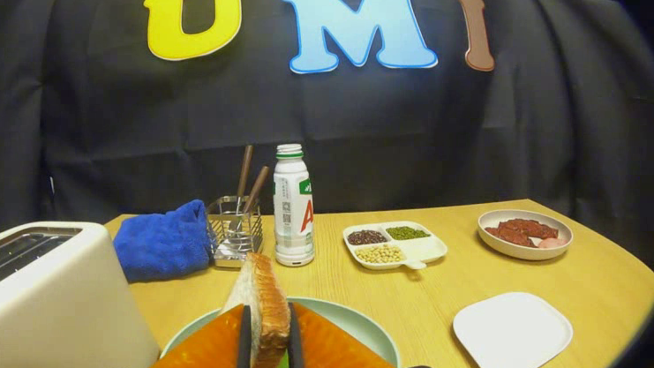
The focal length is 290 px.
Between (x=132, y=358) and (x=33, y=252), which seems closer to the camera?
(x=33, y=252)

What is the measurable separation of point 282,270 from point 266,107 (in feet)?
1.429

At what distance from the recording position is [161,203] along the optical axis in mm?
679

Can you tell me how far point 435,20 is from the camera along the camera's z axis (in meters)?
0.621

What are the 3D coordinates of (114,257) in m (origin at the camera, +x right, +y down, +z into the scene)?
(-0.145, 0.059, 0.155)

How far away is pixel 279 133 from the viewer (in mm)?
666

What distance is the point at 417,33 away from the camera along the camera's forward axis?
0.621 metres

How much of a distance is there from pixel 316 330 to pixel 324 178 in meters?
0.592

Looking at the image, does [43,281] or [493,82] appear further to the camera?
[493,82]

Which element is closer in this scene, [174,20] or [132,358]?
[132,358]

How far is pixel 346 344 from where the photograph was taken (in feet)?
0.322

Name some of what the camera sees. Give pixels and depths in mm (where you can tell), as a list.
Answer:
- blue cloth (162, 241): 372 mm
- square white tray (513, 337)
- pale green plate (373, 337): 242 mm
- wire holder (231, 237)
- cream toaster (30, 324)
- divided white dish (425, 250): 457 mm

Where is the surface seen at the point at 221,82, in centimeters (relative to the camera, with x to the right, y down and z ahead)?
(-24.6, -29.1, 63.7)

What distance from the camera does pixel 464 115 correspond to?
693 mm

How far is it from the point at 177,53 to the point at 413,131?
644mm

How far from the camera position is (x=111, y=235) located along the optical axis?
49.9 centimetres

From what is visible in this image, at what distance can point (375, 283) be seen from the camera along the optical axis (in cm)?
38.5

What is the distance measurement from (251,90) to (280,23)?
222 mm
